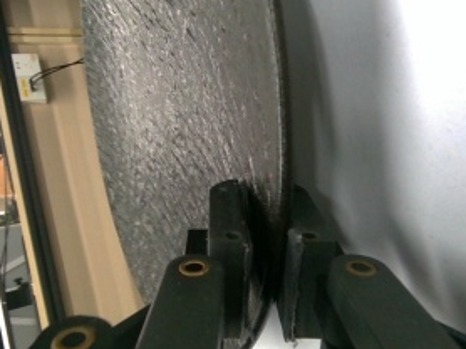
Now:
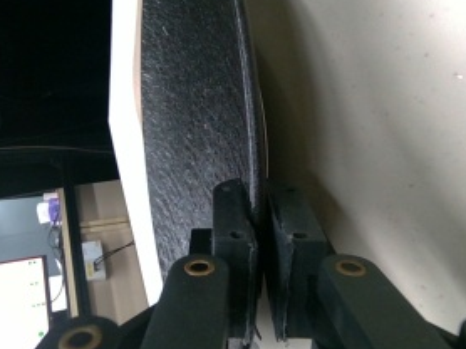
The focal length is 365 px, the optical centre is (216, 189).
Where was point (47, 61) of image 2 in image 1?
out of view
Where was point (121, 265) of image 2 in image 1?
[65, 88]
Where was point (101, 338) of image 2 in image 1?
on the gripper
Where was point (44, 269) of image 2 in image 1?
out of view
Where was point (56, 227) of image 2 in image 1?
out of view
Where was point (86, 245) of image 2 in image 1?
[18, 58]
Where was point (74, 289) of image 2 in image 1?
[5, 106]
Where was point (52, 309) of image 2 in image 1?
out of view
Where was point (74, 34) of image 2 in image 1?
out of view
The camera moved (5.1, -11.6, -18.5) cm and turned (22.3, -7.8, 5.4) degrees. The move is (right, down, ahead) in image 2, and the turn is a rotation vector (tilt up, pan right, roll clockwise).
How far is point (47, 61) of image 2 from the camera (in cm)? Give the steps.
In image 1: out of view, so can't triangulate
Estimated depth ≈ 128.4 cm
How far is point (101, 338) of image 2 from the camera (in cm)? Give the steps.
In image 1: it moves with the camera, so can't triangulate
Estimated depth ≈ 5.8 cm
